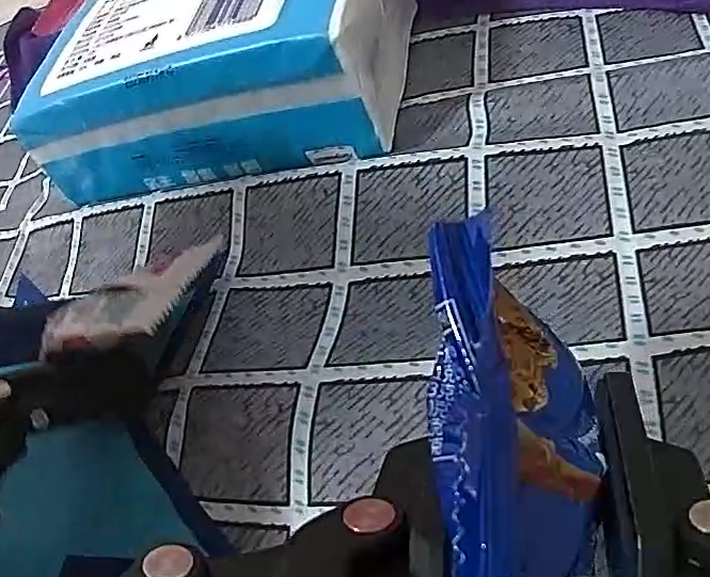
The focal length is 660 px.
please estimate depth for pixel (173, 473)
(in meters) 0.179
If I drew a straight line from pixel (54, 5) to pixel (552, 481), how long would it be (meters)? 0.377
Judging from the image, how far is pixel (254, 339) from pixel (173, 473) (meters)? 0.047
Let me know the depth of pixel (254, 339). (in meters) 0.198
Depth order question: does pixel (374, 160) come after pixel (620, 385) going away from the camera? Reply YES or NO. YES
